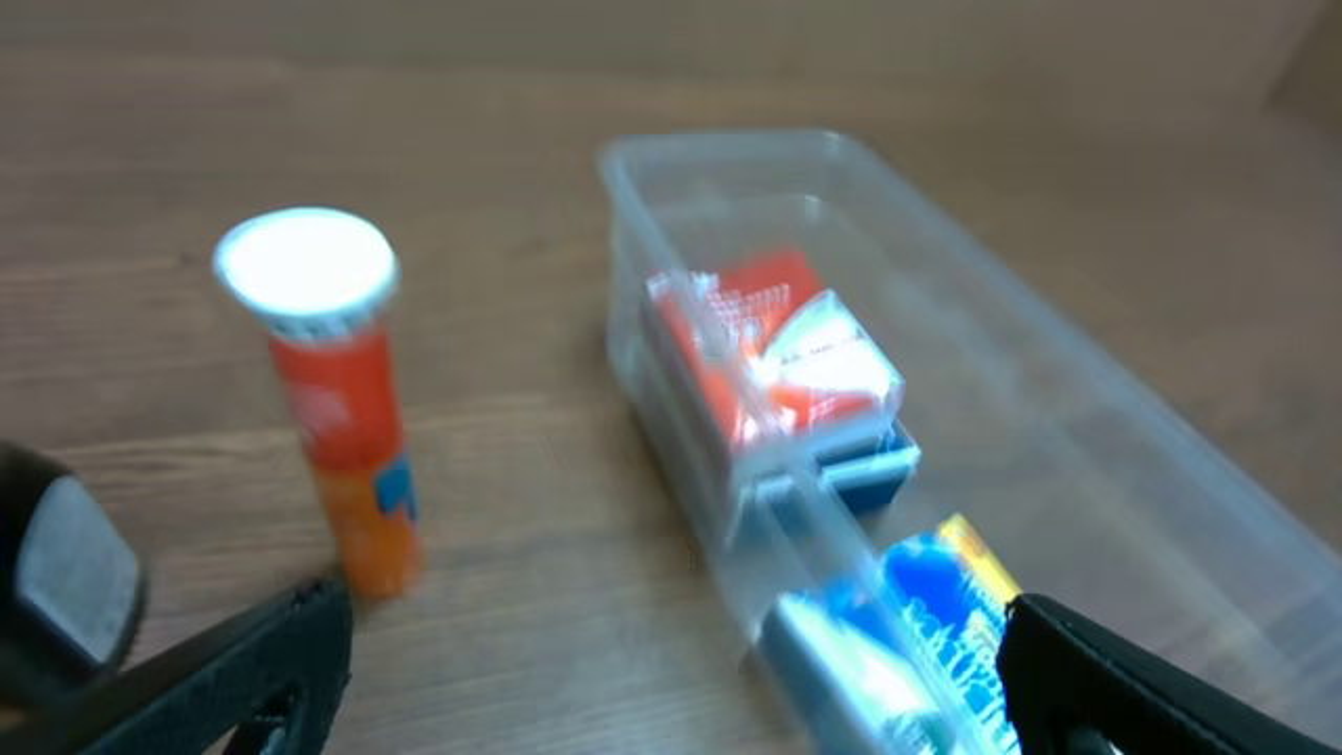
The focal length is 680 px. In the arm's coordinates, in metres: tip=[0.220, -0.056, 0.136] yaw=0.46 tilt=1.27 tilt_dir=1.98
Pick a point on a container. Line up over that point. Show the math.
Container: pixel (305, 261)
Going straight down, the gripper lands: below the picture
Gap right in the picture ~ -0.079 m
Gap up in the picture ~ 0.076 m
Picture right, in the arm's axes = (cos(yaw), sin(yaw)) = (cos(0.46), sin(0.46)) = (0.896, 0.444)
Picture up, in the arm's axes = (-sin(yaw), cos(yaw)) = (-0.444, 0.896)
Move = gap right * picture right + gap up * picture up = -0.079 * (0.896, 0.444) + 0.076 * (-0.444, 0.896) = (-0.105, 0.033) m
Goal = tip + move = (0.220, -0.056) + (-0.105, 0.033) = (0.115, -0.023) m
Length of the move = sqrt((-0.105)**2 + 0.033**2) = 0.110 m
Lined up already (within 0.02 m)? 0.110 >= 0.02, so no
